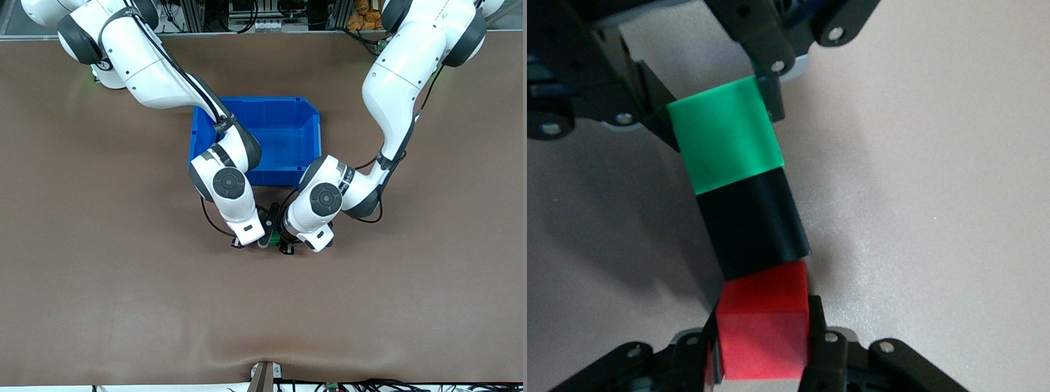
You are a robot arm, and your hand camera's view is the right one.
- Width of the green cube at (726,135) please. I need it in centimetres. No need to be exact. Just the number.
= 4
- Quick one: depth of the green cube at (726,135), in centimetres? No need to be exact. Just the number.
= 12
